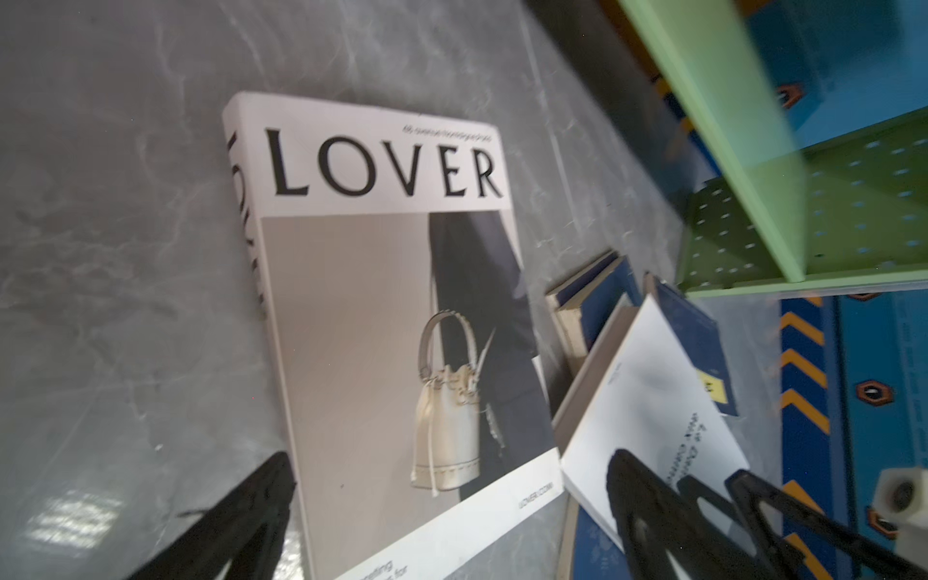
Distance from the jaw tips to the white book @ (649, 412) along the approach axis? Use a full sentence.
Ignoring sideways offset, the white book @ (649, 412) is ahead of the fingertips along the gripper's axis by 15.2 centimetres.
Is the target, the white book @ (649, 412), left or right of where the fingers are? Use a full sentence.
Aligning the TCP with the white book @ (649, 412) requires a shift to the right.
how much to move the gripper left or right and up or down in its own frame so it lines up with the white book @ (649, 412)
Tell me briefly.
The gripper should go 18.2 centimetres right and 14.2 centimetres down.
